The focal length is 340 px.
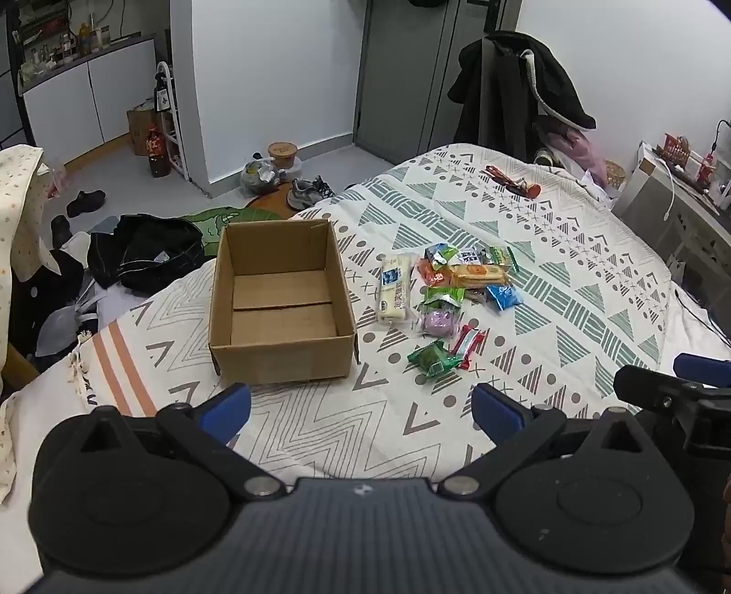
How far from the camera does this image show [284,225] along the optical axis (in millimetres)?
451

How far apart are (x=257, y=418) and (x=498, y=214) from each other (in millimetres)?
600

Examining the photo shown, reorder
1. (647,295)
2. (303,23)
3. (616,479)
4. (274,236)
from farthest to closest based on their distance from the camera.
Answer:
1. (303,23)
2. (647,295)
3. (274,236)
4. (616,479)

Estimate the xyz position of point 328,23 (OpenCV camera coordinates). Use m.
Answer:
(-0.156, -1.298, 1.169)

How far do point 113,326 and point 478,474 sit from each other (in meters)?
0.516

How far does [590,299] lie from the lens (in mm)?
514

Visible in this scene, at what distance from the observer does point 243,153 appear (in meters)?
1.374

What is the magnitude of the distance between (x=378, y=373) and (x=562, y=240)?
1.686 feet

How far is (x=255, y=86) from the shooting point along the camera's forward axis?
3.865 ft

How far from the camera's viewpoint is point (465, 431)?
1.181ft

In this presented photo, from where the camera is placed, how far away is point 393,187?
0.688m

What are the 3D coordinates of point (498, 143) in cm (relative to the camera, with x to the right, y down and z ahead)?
(42.1, -49.3, 90.6)

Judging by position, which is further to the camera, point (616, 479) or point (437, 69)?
point (437, 69)

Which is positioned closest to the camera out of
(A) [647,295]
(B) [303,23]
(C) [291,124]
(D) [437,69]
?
(A) [647,295]

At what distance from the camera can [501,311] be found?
1.610ft

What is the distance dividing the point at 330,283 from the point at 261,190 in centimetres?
108.9

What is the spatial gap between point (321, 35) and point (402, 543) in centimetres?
173.3

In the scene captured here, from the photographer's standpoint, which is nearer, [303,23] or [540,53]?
[540,53]

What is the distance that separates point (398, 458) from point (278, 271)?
316 millimetres

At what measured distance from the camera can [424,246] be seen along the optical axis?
0.578 metres

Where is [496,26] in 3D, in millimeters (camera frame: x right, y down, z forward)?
(534, -1098, 930)

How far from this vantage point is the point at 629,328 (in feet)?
1.578

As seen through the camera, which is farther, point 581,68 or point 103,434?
point 581,68
